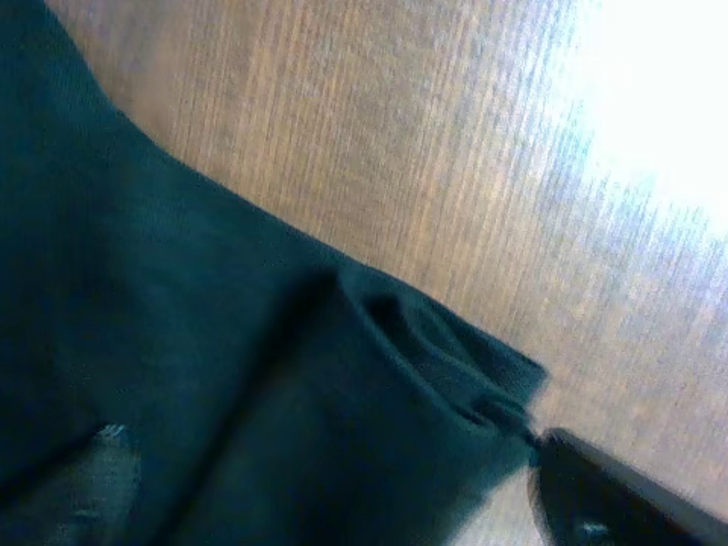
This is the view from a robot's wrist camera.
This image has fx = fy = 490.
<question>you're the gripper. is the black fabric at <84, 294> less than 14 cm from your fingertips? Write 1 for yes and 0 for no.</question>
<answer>1</answer>
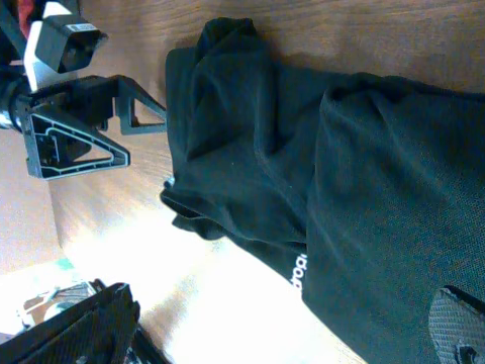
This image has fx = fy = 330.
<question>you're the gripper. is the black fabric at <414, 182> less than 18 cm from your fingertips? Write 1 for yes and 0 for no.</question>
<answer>1</answer>
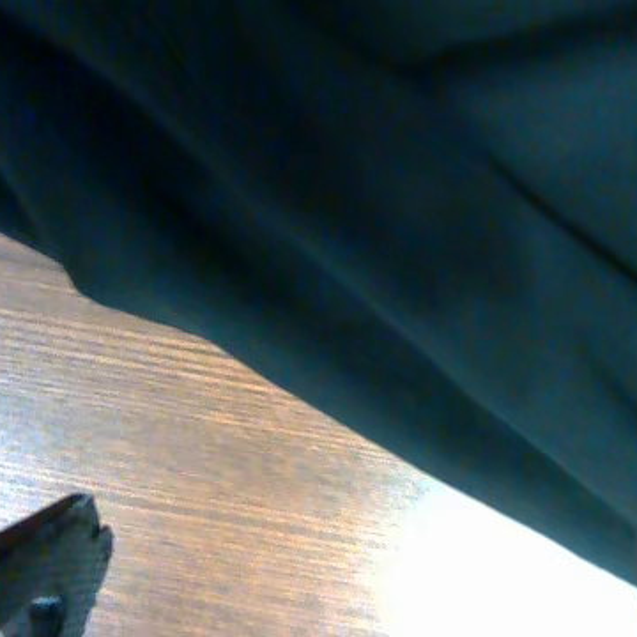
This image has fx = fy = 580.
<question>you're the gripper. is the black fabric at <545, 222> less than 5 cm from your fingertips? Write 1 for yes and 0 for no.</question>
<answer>0</answer>
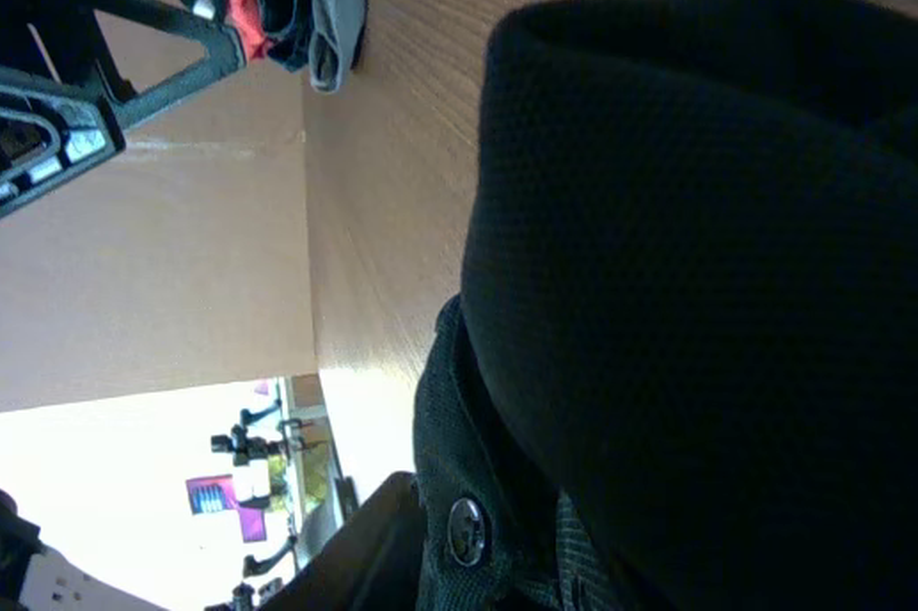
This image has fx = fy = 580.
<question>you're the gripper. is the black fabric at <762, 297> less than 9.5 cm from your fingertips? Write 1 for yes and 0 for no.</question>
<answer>1</answer>
